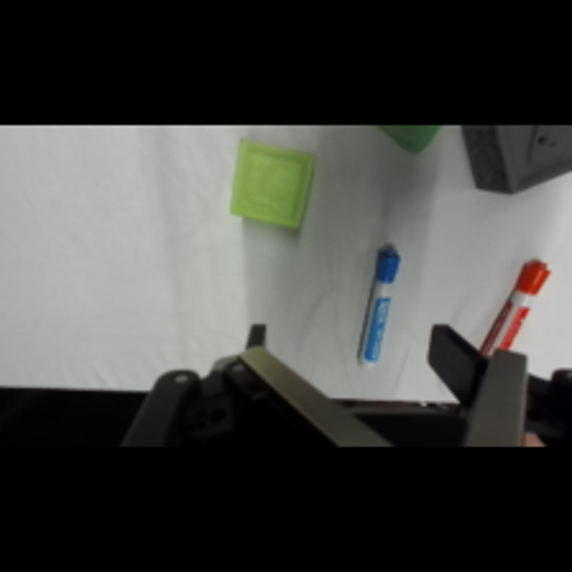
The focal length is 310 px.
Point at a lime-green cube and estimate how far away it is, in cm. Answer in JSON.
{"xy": [271, 182], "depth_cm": 22.8}
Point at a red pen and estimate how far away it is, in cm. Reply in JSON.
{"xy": [506, 325], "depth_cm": 29.6}
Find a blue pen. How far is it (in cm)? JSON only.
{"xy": [389, 264], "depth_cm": 28.2}
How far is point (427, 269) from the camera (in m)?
0.293
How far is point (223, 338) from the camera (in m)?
0.337
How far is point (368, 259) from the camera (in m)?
0.294
